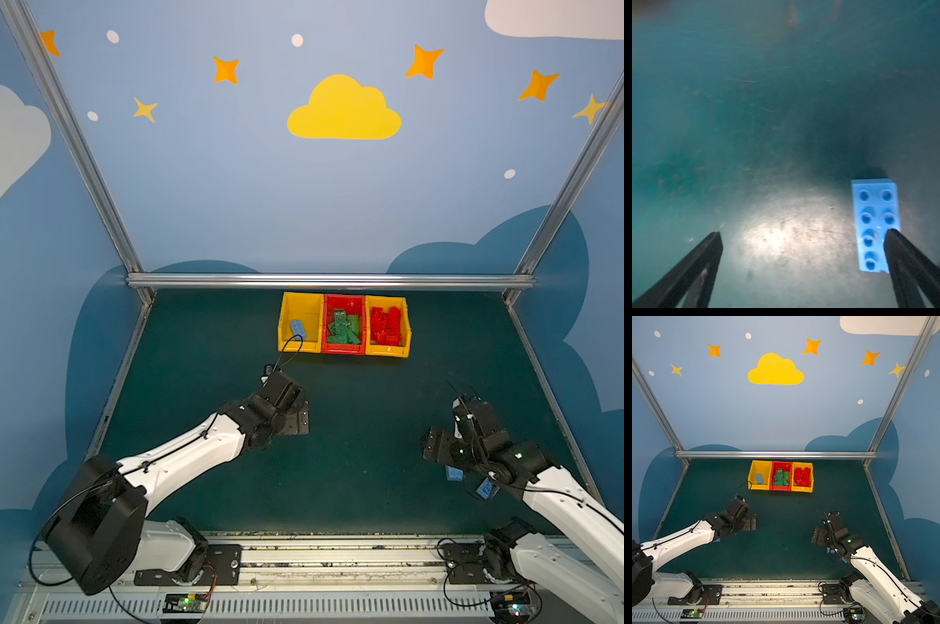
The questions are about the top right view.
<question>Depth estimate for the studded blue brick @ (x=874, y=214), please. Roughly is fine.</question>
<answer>13 cm</answer>
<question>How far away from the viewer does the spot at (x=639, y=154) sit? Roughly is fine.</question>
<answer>24 cm</answer>
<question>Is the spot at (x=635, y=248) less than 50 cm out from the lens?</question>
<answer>yes</answer>
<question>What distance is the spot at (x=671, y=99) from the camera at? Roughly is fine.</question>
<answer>22 cm</answer>
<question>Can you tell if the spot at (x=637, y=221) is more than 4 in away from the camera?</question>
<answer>yes</answer>
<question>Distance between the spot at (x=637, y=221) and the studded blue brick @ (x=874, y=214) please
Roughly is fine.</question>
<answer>28 cm</answer>
